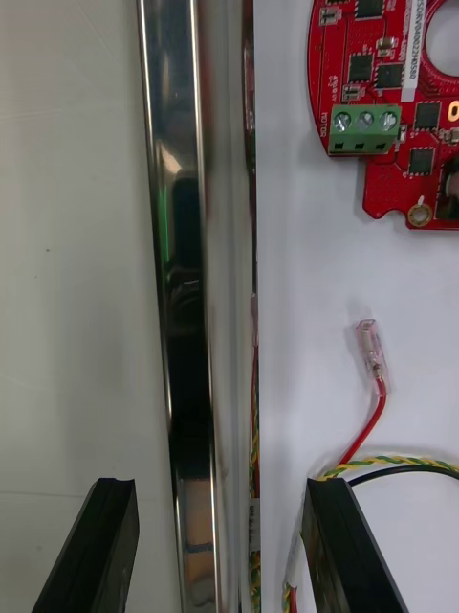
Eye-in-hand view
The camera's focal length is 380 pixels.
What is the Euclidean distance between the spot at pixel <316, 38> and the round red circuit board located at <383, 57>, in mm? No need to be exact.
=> 17 mm
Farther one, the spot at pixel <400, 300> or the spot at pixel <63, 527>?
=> The spot at pixel <63, 527>
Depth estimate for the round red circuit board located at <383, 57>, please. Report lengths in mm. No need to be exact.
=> 91 mm
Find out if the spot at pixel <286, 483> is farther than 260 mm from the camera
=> No
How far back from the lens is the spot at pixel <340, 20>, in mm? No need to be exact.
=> 90 mm
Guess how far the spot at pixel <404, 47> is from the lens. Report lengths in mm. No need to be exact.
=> 90 mm
